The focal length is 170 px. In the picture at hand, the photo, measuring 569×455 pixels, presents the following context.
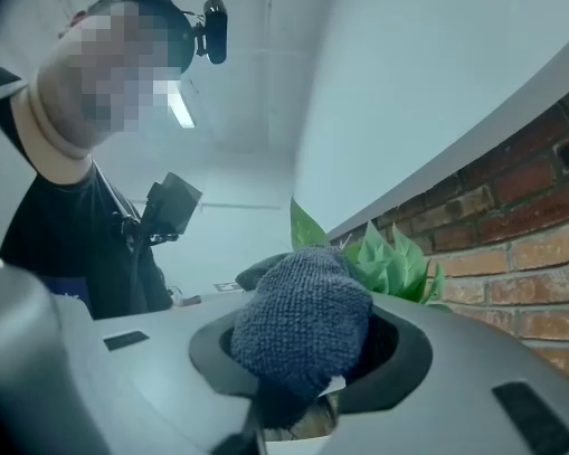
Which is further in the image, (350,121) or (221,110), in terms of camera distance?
(221,110)

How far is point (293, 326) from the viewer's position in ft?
0.220

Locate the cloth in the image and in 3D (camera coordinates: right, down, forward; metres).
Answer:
(299, 333), at (0.005, 0.045, 0.066)

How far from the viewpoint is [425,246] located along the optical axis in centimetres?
36.0

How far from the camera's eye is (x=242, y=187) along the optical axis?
2.711 metres

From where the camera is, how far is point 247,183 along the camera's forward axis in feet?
8.914

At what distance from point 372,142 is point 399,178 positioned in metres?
0.155

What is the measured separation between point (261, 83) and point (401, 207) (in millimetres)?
2090

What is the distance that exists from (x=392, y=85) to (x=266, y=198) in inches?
97.63

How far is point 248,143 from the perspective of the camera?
2.715 metres

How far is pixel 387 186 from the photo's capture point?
0.323 m

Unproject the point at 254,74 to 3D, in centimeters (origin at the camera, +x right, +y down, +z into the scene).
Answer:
(-40.5, -169.9, 147.1)

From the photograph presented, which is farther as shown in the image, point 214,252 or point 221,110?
point 214,252

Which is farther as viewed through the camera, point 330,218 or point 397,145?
point 330,218

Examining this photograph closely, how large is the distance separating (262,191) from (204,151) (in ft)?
4.611

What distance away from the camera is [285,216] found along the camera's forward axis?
2619 mm

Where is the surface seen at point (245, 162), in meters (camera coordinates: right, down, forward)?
(-0.698, -1.105, 2.790)

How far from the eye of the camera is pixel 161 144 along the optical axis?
288.7 cm
